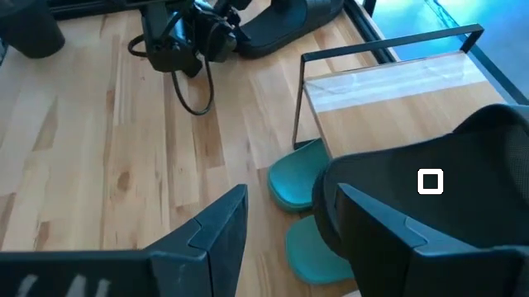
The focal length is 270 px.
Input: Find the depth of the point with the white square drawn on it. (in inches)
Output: Somewhere near 8.1 in.
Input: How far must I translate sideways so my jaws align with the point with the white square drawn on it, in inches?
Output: It's 4.5 in right.
